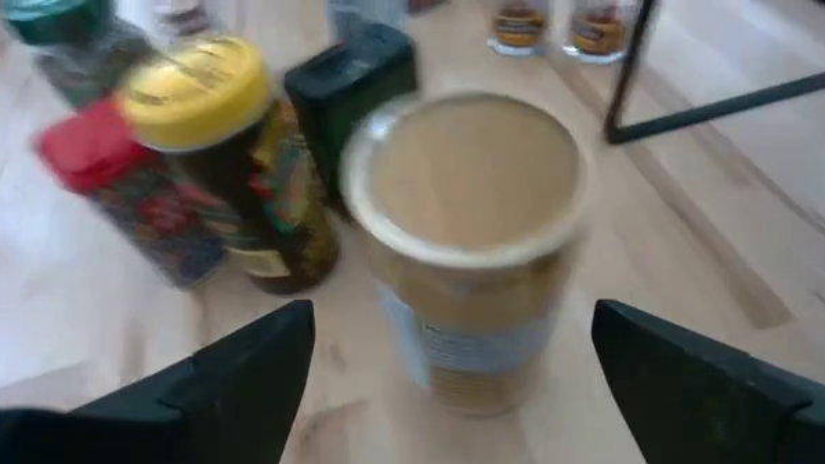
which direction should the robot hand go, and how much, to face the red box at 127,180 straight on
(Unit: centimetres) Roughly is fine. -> left 13 cm; up 2 cm
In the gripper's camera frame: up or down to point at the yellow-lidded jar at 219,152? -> up
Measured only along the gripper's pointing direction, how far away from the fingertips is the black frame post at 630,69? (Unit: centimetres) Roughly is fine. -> 14 cm
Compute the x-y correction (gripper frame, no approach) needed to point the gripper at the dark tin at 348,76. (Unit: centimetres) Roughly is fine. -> left 4 cm; up 6 cm
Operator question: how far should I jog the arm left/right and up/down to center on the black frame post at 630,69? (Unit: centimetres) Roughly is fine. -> right 10 cm; up 6 cm
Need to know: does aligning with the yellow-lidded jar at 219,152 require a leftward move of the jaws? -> yes
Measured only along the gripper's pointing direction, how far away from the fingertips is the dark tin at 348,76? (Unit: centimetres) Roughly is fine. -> 11 cm
